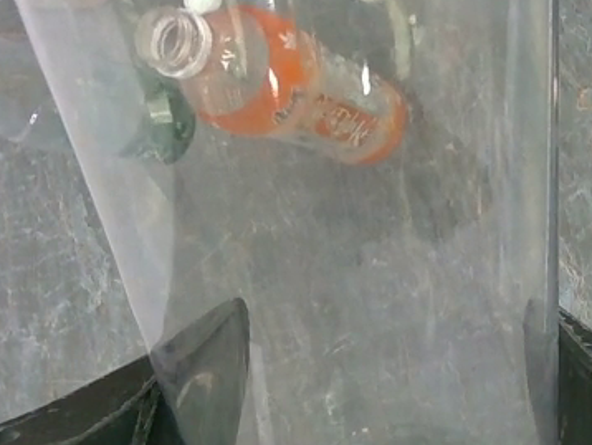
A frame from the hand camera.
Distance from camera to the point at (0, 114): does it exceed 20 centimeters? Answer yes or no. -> Yes.
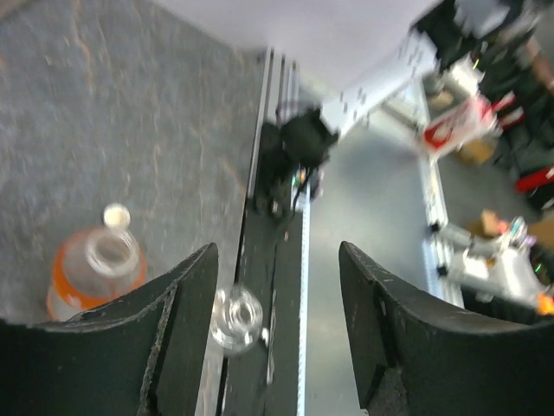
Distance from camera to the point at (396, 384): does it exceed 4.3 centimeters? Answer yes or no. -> Yes.
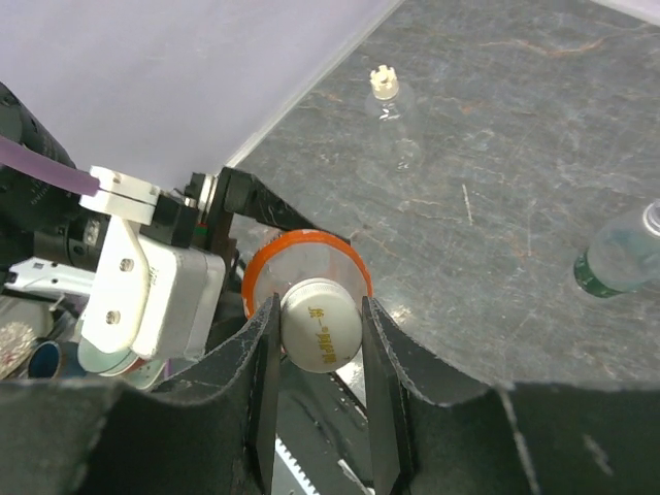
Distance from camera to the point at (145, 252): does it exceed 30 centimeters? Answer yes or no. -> No.
